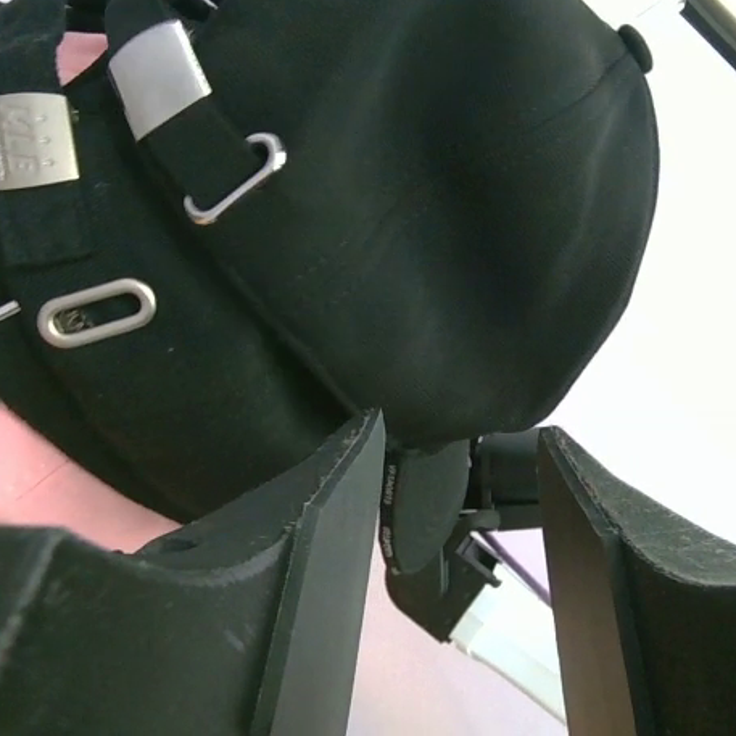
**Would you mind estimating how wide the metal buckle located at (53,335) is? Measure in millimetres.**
11 millimetres.

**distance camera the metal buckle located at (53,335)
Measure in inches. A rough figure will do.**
5 inches.

